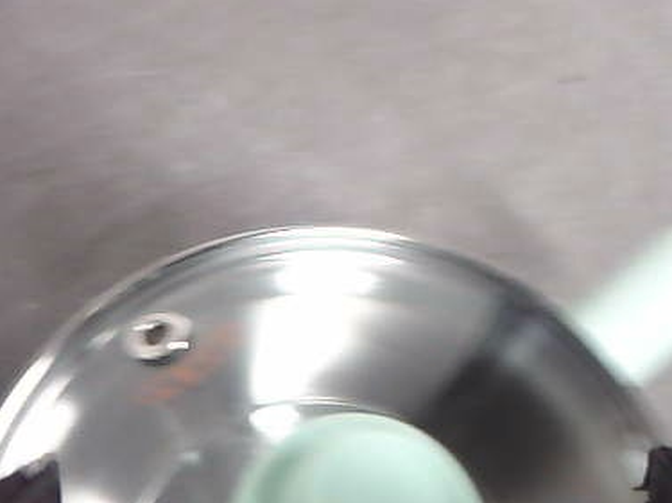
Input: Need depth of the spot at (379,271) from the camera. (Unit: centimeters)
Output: The spot at (379,271) sits about 21.1 cm away.
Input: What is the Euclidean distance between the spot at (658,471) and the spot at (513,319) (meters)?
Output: I get 0.095 m.
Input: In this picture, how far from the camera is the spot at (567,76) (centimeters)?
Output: The depth is 44.3 cm.
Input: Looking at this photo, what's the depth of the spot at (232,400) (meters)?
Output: Roughly 0.213 m from the viewpoint.
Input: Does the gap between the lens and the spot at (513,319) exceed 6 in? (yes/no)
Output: Yes
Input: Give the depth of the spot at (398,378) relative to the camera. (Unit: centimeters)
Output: 21.3 cm or so.
